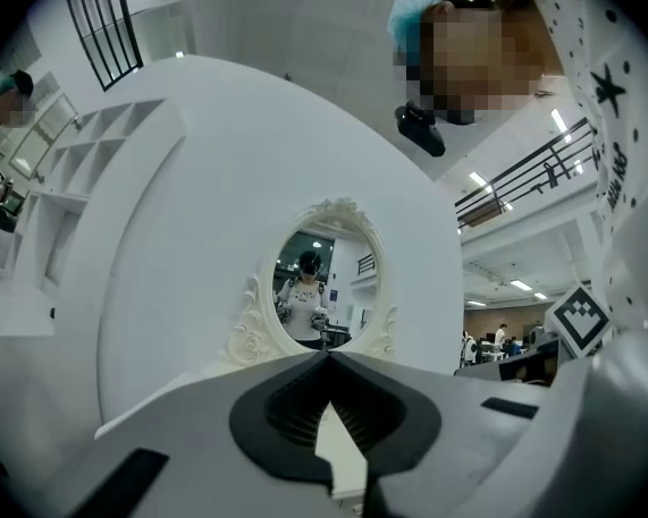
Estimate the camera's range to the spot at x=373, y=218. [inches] 32.5 inches
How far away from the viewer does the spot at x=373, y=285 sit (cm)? 75.1 centimeters
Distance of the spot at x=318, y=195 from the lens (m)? 0.787 meters
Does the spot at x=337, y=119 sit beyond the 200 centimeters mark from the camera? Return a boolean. false
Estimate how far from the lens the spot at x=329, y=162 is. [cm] 86.5 centimeters
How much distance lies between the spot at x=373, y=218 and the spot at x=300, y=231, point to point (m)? 0.375 meters
